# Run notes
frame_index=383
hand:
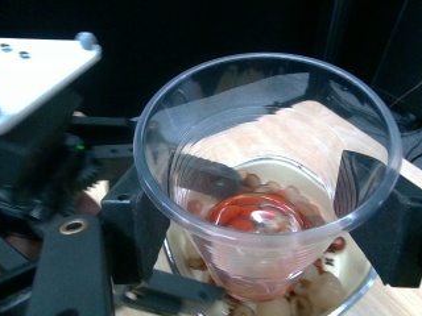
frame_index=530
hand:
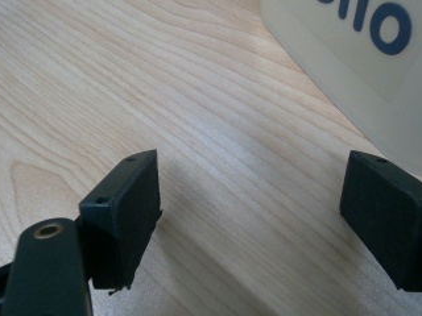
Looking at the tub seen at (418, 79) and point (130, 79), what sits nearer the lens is the tub seen at (418, 79).
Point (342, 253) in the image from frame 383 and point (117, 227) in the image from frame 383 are 19.9cm apart.
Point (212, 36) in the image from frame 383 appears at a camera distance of 111.0cm.
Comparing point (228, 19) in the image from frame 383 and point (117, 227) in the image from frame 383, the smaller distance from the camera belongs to point (117, 227) in the image from frame 383.
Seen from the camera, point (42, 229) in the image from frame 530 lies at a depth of 6.5cm.
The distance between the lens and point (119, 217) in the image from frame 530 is 6.7cm.
